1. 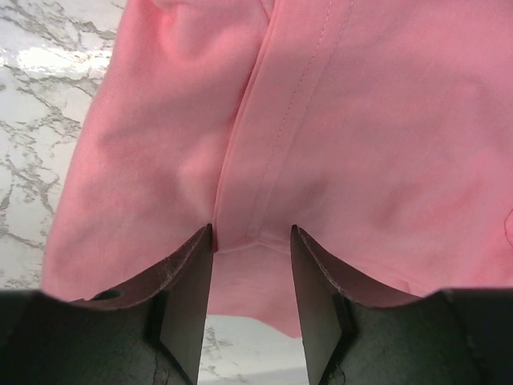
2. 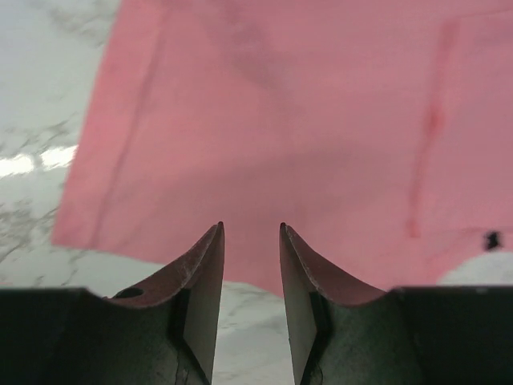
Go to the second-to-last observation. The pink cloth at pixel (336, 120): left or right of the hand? right
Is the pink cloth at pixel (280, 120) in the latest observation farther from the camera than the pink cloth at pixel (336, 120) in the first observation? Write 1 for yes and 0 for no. 1
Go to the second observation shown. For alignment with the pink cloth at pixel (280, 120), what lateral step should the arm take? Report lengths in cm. 2.0 cm to the right
